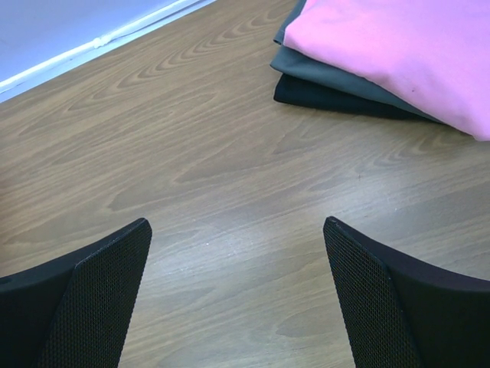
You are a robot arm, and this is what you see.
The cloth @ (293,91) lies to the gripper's right.
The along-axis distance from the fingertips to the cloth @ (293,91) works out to 0.223 metres.
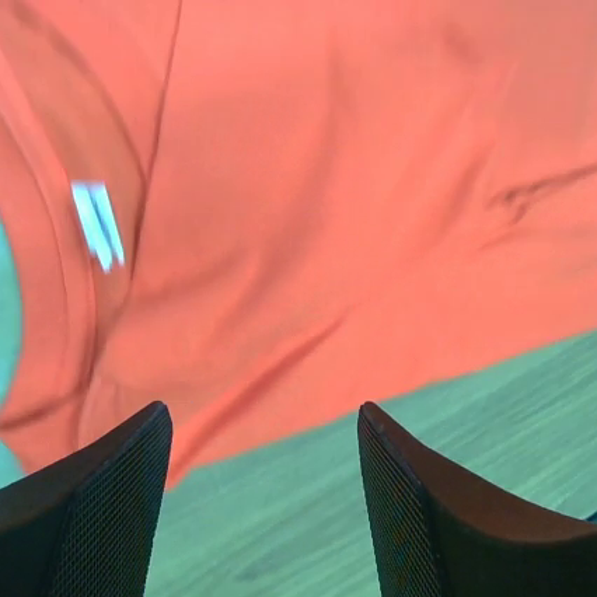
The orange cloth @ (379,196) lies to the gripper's right.
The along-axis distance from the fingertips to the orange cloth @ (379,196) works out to 0.142 metres.
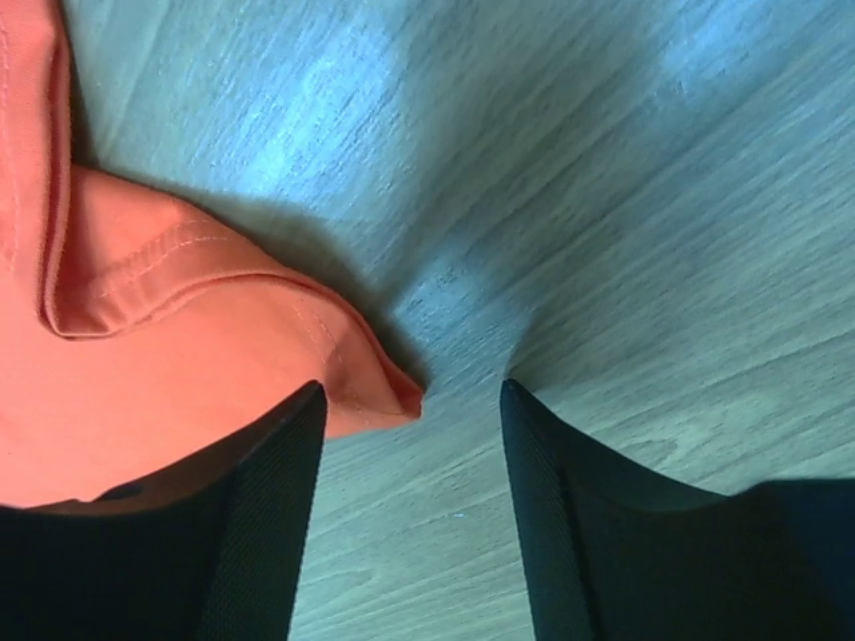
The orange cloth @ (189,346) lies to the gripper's left.
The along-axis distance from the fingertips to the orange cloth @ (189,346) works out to 0.018 metres.
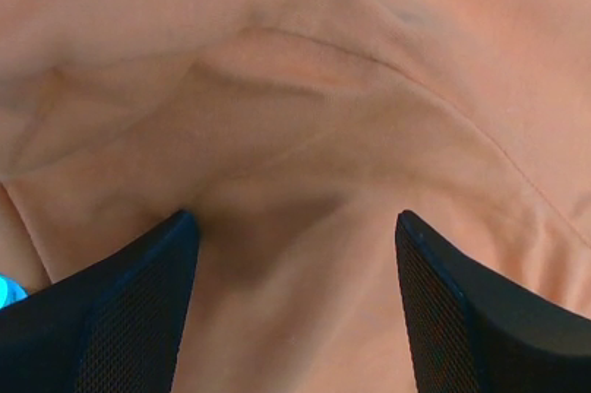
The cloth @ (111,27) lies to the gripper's left.
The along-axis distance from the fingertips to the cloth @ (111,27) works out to 0.016 metres.
